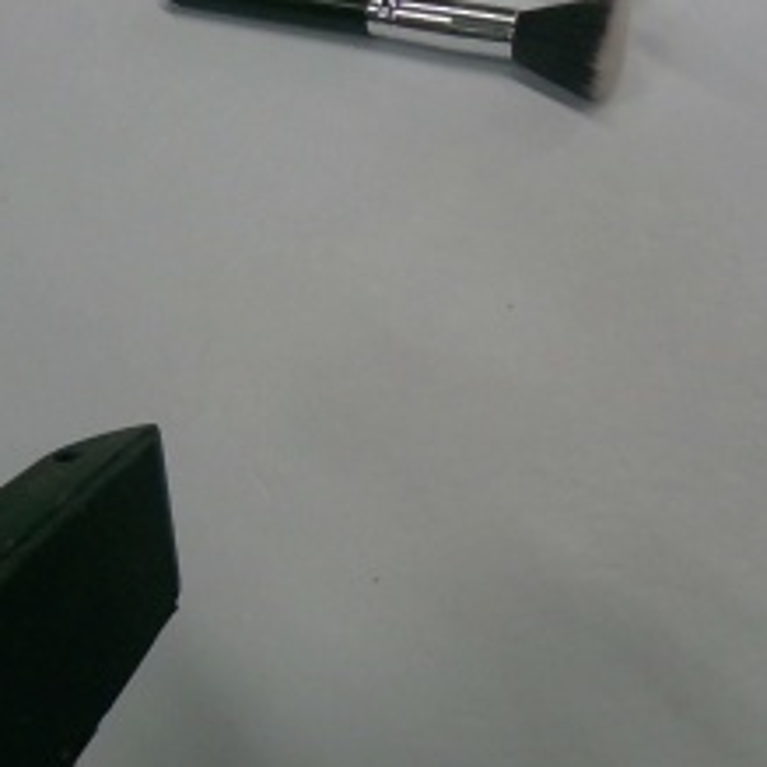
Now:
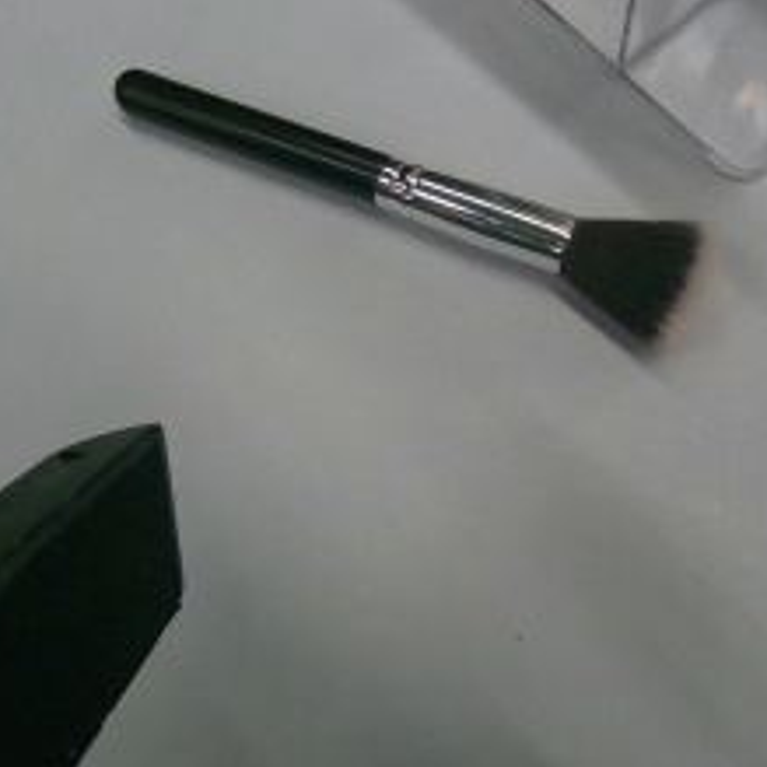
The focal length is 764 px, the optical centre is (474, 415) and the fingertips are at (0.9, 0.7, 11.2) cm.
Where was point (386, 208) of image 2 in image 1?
[376, 33]
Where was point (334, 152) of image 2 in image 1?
out of view
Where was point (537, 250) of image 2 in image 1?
[493, 39]
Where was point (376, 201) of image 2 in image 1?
[368, 28]
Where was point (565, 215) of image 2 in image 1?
[510, 10]
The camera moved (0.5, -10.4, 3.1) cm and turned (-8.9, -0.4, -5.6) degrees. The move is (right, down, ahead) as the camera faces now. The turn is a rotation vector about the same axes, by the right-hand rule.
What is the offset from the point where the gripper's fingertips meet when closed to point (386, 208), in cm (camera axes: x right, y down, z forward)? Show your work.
Same point in image 1: (376, 33)
Lens distortion: small
Corrected for the turn = (376, 33) rotated by (8.9, 0.4, 5.6) degrees = (420, -137)
Shift in y = -137 - 208 = -345 px
Pixels from centre = -137 - 415 = -552 px
Depth = (focal length * move down - pixels from centre * move ahead) / shift = (764 * (-10.4) - (-552) * 3.1) / (-345) = (-7945.6 - (-1711.2)) / (-345) = -6234.4 / (-345) = 18.1 cm
Right of the camera = (x - centre x) * depth / focal length = (386 - 474) * 18.1 / 764 = -2.1 cm
Down from the camera = (y - centre y) * depth / focal length = (208 - 415) * 18.1 / 764 = -4.9 cm
From the fingertips = (right, down, depth) - fingertips = (-2.1, -4.9, 18.1) - (0.9, 0.7, 11.2) = (-3.0, -5.6, 6.9) cm
Would the fingertips close on that exact spot? no
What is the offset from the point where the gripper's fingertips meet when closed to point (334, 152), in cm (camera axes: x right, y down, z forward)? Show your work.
Same point in image 1: out of view, so can't triangulate
Estimated depth ≈ 17.6 cm
Right of the camera = (x - centre x) * depth / focal length = (334 - 474) * 17.6 / 764 = -3.2 cm
Down from the camera = (y - centre y) * depth / focal length = (152 - 415) * 17.6 / 764 = -6.1 cm
From the fingertips = (right, down, depth) - fingertips = (-3.2, -6.1, 17.6) - (0.9, 0.7, 11.2) = (-4.1, -6.8, 6.4) cm
Would the fingertips close on that exact spot? no
